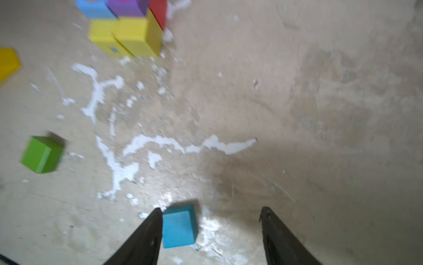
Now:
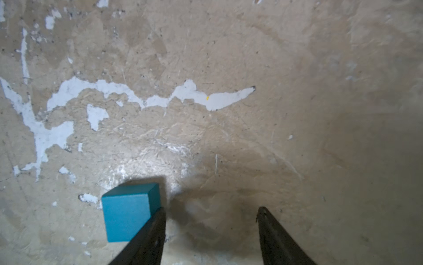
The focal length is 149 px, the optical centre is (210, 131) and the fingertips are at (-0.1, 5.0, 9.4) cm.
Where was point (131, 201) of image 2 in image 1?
[178, 217]
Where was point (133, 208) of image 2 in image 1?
[179, 222]
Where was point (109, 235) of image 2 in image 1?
[164, 243]
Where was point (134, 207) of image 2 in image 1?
[180, 221]
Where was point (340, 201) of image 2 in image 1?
[326, 219]
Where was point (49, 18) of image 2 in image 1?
[129, 100]
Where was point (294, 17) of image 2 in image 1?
[279, 95]
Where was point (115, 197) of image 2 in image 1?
[167, 214]
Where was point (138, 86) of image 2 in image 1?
[181, 139]
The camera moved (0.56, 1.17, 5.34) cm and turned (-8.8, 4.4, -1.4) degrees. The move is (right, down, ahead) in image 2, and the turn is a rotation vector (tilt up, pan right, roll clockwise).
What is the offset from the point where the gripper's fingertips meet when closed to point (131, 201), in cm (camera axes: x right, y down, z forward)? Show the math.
In image 1: (178, 217)
Lens distortion: small
Without the rotation = (178, 217) rotated by (8.8, -4.4, 1.4) degrees = (167, 189)
Shift in x = 167 - 131 = 36 px
Pixels from centre = 167 - 210 = -43 px
Depth = (focal length * move right - pixels from centre * move ahead) / shift = (149 * 0.56 - (-43) * 5.34) / 36 = (83.44 - (-229.62)) / 36 = 313.06 / 36 = 8.7 cm
Right of the camera ~ -4.6 cm
Down from the camera ~ 3.8 cm
Offset = (right, down, depth) - fingertips = (-4.6, 3.8, 8.7) - (-0.1, 5.0, 9.4) = (-4.5, -1.2, -0.7) cm
If I closed now, would that point be between the fingertips? maybe
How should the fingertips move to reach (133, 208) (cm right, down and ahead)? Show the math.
In image 1: (179, 222)
Lens distortion: small
Without the rotation = (179, 222) rotated by (8.8, -4.4, 1.4) degrees = (168, 194)
Shift in x = 168 - 133 = 35 px
Pixels from centre = 168 - 210 = -42 px
Depth = (focal length * move right - pixels from centre * move ahead) / shift = (149 * 0.56 - (-42) * 5.34) / 35 = (83.44 - (-224.28)) / 35 = 307.72 / 35 = 8.8 cm
Right of the camera ~ -4.6 cm
Down from the camera ~ 4.2 cm
Offset = (right, down, depth) - fingertips = (-4.6, 4.2, 8.8) - (-0.1, 5.0, 9.4) = (-4.5, -0.8, -0.6) cm
If I closed now, would that point be between the fingertips? maybe
